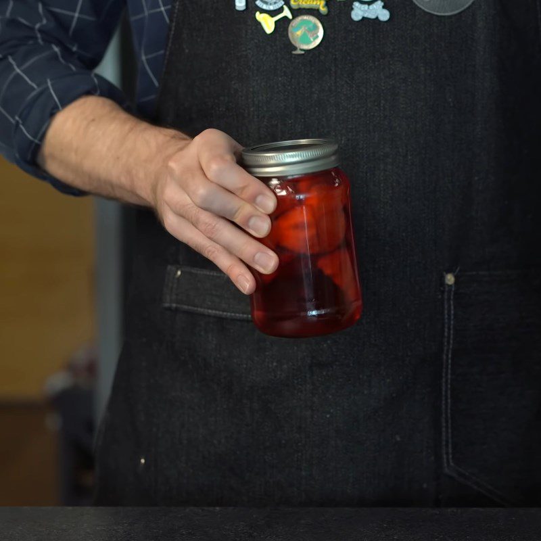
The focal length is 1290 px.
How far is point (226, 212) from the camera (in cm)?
88.9
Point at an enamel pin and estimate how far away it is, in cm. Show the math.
Location: (305, 33)
Edge pixels: (297, 54), (311, 15)
Size in pixels = √((311 − 297)² + (54 − 15)²) = 41 px
Actual size ≈ 3.3 cm
Distance = focal length × actual size ÷ size in pixels = 1290 × 3.3 ÷ 41 = 103.8 cm
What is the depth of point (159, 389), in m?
1.120
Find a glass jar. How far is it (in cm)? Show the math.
Location: (306, 241)
Edge pixels: (300, 139), (312, 335)
Size in pixels = √((312 − 300)² + (335 − 139)²) = 196 px
Actual size ≈ 13.7 cm
Distance = focal length × actual size ÷ size in pixels = 1290 × 13.7 ÷ 196 = 90.2 cm
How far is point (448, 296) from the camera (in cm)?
106.1
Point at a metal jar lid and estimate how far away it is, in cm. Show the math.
Location: (291, 157)
Edge pixels: (241, 161), (337, 153)
Size in pixels = √((337 − 241)² + (161 − 153)²) = 96 px
Actual size ≈ 6.7 cm
Distance = focal length × actual size ÷ size in pixels = 1290 × 6.7 ÷ 96 = 90.0 cm
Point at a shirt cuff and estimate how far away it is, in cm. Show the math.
Location: (45, 112)
Edge pixels: (18, 165), (91, 73)
Size in pixels = √((91 − 18)² + (165 − 73)²) = 117 px
Actual size ≈ 9.9 cm
Distance = focal length × actual size ÷ size in pixels = 1290 × 9.9 ÷ 117 = 109.2 cm
